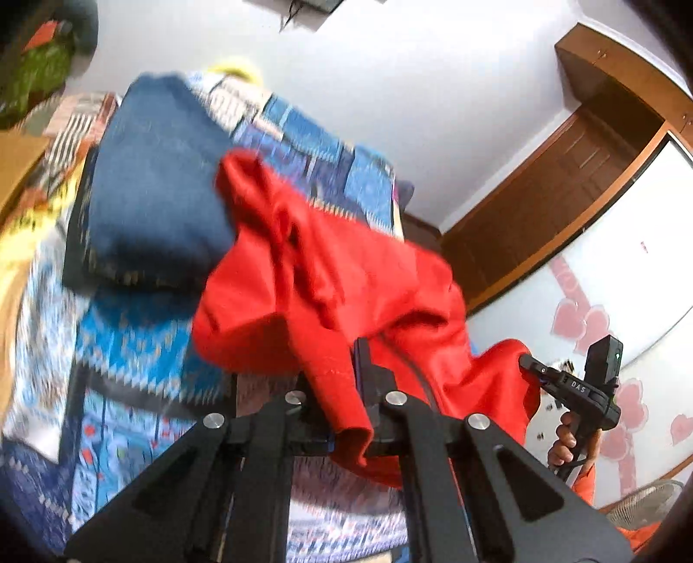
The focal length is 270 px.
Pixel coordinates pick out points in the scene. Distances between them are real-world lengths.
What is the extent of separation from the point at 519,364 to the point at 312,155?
635 millimetres

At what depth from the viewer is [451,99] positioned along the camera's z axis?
1300mm

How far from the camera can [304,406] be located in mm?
81

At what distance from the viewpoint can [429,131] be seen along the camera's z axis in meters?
1.50

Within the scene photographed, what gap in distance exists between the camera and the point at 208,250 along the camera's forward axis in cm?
23.0

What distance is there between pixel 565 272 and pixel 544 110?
150.1cm

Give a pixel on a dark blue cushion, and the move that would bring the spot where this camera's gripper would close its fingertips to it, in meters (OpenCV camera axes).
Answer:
(159, 186), offset (-0.169, -0.119, 0.053)

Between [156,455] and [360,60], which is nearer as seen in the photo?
[156,455]

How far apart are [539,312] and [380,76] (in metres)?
1.52

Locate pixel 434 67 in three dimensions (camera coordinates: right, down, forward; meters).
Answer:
(0.490, -1.217, 1.093)

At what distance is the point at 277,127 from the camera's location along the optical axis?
57.5 cm

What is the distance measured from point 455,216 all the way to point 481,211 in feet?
0.90

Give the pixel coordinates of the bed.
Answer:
(129, 355)

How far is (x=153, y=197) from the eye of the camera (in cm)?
17.4

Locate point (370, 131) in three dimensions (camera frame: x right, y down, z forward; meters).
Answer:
(0.133, -0.910, 1.430)

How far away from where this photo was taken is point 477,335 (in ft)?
4.63

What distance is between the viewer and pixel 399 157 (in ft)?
5.44

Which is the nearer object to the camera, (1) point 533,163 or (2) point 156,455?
(2) point 156,455

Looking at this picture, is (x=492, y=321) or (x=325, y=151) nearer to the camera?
(x=325, y=151)
